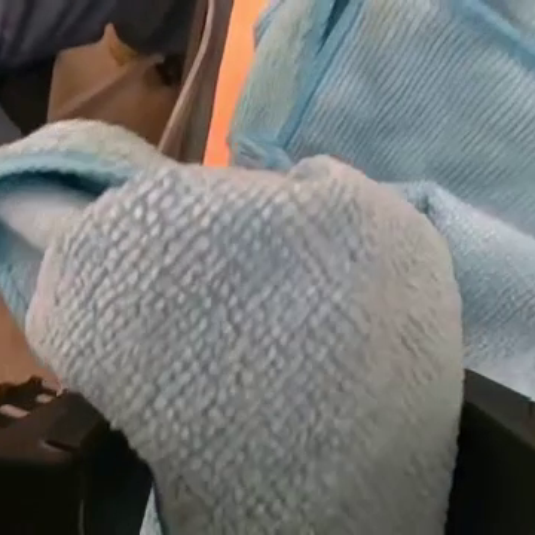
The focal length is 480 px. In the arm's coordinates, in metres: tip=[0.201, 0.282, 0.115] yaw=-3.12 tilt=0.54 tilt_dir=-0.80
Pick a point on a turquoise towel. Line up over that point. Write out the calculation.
Turquoise towel: pixel (355, 445)
Spot straight below the gripper: (285, 352)
Gap right in the image ≈ 0.021 m
Gap up in the image ≈ -0.008 m
Image right, in the arm's axes = (cos(yaw), sin(yaw)) = (cos(-3.12), sin(-3.12)) = (-1.000, -0.022)
Image up, in the arm's axes = (-sin(yaw), cos(yaw)) = (0.022, -1.000)
Move = gap right × image right + gap up × image up = 0.021 × (-1.000, -0.022) + (-0.008) × (0.022, -1.000) = (-0.021, 0.008) m
Goal = tip + move = (0.201, 0.282) + (-0.021, 0.008) = (0.180, 0.290) m
Distance to move = √((-0.021)² + 0.008²) = 0.022 m
Lined up before moving (within 0.02 m)? 0.022 ≥ 0.02, so no
